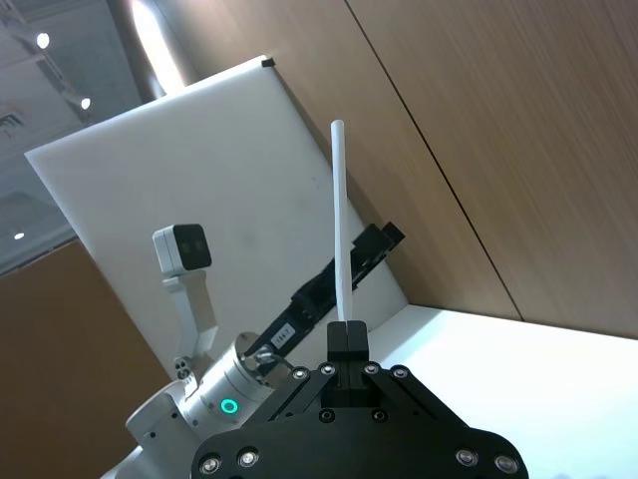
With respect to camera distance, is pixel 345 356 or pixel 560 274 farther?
pixel 560 274

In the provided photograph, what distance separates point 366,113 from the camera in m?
0.680

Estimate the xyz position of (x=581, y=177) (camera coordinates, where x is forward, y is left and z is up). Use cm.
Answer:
(41.5, -27.9, 6.7)

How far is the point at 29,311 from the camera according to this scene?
28.24 inches

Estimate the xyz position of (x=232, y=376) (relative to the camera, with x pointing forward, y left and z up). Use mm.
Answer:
(300, 68, -105)

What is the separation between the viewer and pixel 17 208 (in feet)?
8.472

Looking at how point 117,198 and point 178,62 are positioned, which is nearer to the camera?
point 117,198

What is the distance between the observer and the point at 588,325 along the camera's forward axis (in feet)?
1.706

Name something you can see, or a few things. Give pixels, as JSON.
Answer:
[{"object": "straw", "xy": [339, 200]}]

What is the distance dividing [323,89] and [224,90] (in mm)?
230

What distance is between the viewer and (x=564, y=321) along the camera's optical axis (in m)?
0.552

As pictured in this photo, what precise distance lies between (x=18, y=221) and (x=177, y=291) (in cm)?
293.6

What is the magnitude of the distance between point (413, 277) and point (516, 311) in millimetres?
265

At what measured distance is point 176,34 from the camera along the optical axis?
137.6 cm

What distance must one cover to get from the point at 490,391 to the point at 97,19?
3245mm

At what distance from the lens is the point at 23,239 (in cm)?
255.7

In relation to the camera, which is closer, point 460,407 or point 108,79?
point 460,407

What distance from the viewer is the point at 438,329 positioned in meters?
0.759
